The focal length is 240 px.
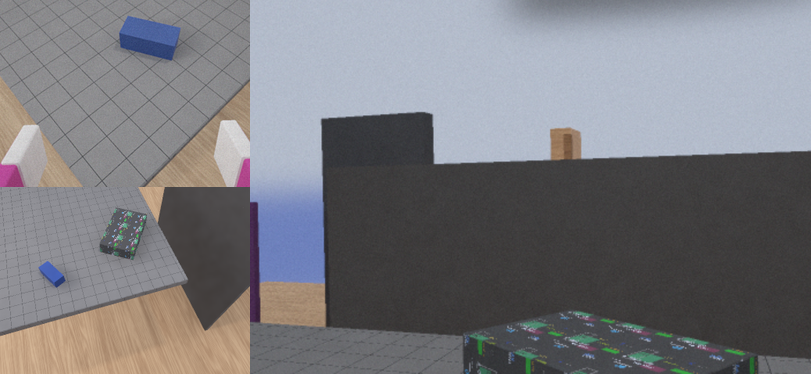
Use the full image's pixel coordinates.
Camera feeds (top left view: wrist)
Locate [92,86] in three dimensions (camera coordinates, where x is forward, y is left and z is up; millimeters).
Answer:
(359, 47, 11)

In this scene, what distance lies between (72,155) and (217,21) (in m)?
0.324

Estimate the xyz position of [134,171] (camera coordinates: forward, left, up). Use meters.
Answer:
(0.296, -0.012, -0.094)

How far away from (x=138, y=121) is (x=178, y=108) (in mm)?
59

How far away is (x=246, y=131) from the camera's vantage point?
3.803 ft

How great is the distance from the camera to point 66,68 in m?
0.378

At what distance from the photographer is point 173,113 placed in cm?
33.1

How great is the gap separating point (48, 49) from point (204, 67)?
252mm

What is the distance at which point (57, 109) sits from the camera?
343mm

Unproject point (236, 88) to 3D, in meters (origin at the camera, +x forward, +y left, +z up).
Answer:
(0.345, -0.162, 0.008)

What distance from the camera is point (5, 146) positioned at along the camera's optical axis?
1187mm

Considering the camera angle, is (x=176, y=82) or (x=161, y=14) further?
(x=161, y=14)

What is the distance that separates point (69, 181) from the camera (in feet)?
3.581

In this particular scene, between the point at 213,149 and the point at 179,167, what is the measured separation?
0.604 ft

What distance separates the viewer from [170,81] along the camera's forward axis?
35.6 cm

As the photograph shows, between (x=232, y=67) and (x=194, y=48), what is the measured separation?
0.216 ft

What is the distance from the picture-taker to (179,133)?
1.037ft

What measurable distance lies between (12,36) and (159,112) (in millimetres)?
284

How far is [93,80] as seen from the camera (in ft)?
1.194
